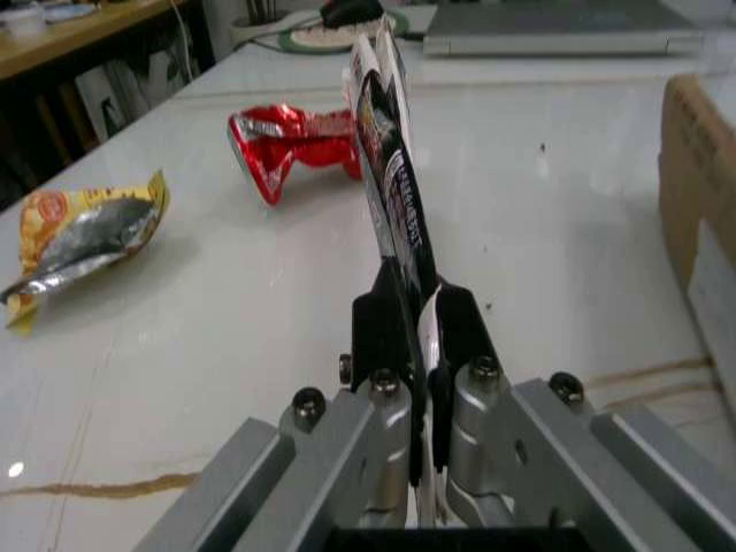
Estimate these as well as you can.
<question>Estimate the camera's range to the white printed tube at (x=390, y=160). Answer in cm. Just the number.</question>
<answer>14.6</answer>
<question>How far away from the viewer does the yellow wrapper at (x=86, y=237) sit? Answer in cm. Just the number.</question>
<answer>21.8</answer>
<question>Which one is less deep in the scene, the red wrapper at (x=293, y=139) or pixel (x=245, y=282)?</question>
<answer>pixel (x=245, y=282)</answer>
<question>The brown paper bag at (x=702, y=173) vs pixel (x=527, y=154): is the first one farther from the camera? (yes/no)</question>
<answer>no</answer>
<question>Range to pixel (x=592, y=96)? Answer in cm. Just the number.</question>
<answer>35.9</answer>
